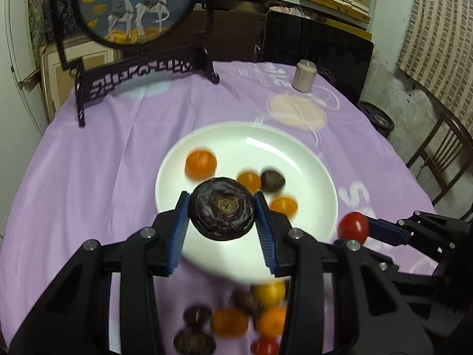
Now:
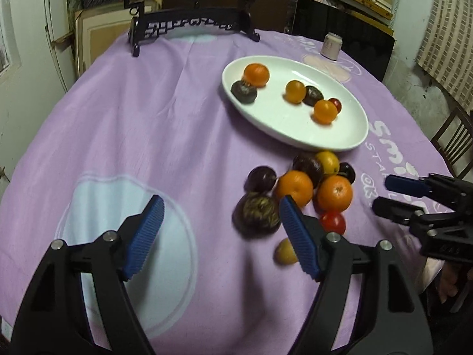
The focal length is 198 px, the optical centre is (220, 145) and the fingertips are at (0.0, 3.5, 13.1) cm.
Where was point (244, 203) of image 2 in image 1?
[178, 341]
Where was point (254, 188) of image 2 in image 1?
[190, 324]
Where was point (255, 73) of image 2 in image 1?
[198, 165]
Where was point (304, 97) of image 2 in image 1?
[259, 187]
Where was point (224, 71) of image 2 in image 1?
[162, 166]
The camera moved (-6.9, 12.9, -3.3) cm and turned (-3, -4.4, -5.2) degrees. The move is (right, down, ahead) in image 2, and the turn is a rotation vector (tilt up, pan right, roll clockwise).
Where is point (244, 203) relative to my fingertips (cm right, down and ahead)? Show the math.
Match in image 1: (178, 341)
Lens distortion: too large to triangulate
Estimated depth: about 16.8 cm
Right of the camera: about 2.1 cm
Down from the camera: about 5.1 cm
Offset = (right, down, depth) - fingertips = (2.1, 5.1, 16.8) - (0.0, 3.5, 13.1) = (2.1, 1.6, 3.7) cm
Is that point where the fingertips would close? no
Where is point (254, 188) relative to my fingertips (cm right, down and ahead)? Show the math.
Match in image 1: (190, 324)
Lens distortion: too large to triangulate
Estimated depth: about 18.4 cm
Right of the camera = (x - centre x) * depth / focal length = (254 - 220) * 18.4 / 198 = 3.2 cm
Down from the camera = (y - centre y) * depth / focal length = (188 - 145) * 18.4 / 198 = 4.0 cm
Offset = (right, down, depth) - fingertips = (3.2, 4.0, 18.4) - (0.0, 3.5, 13.1) = (3.2, 0.5, 5.3) cm
Is that point where the fingertips would close? no
